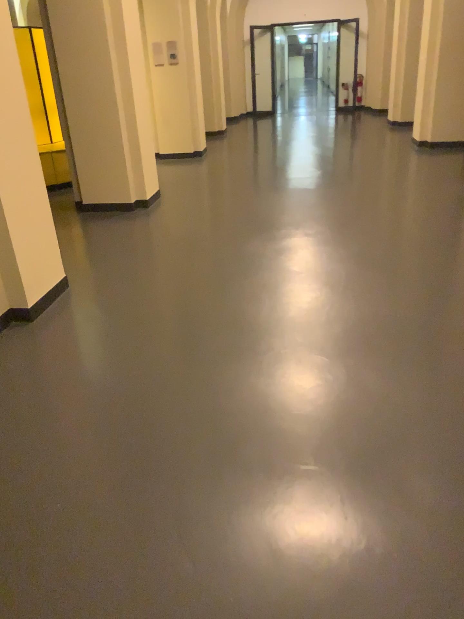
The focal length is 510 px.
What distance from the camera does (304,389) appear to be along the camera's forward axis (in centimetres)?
234

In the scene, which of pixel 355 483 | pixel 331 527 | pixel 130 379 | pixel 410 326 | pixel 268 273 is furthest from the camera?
pixel 268 273

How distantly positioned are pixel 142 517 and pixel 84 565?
231 mm

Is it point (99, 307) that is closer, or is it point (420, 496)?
point (420, 496)

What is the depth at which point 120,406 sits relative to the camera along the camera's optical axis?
2.30 meters

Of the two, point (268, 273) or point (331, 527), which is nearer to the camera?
point (331, 527)

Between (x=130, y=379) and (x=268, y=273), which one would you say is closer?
(x=130, y=379)

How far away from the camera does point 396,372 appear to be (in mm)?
2422

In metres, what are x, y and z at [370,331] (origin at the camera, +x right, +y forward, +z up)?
(0.76, 2.80, -0.16)

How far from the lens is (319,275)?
355 centimetres

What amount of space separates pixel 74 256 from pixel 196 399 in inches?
91.7

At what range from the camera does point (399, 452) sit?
1.93 metres

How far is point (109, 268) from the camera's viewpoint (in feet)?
13.0

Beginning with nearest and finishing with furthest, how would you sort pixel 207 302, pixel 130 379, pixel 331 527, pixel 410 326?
pixel 331 527, pixel 130 379, pixel 410 326, pixel 207 302

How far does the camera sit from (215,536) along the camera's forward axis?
1629 millimetres

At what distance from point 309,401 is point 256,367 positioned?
377mm

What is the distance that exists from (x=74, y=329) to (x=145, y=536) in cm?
167

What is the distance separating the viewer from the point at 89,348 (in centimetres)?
283

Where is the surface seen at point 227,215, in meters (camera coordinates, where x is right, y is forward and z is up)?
(-0.04, 4.98, 0.85)

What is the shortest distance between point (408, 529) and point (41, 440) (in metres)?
1.45

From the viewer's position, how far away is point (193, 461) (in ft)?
6.39

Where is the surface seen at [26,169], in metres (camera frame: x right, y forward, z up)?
(-1.20, 3.00, 0.78)

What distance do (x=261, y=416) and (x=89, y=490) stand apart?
2.46 ft
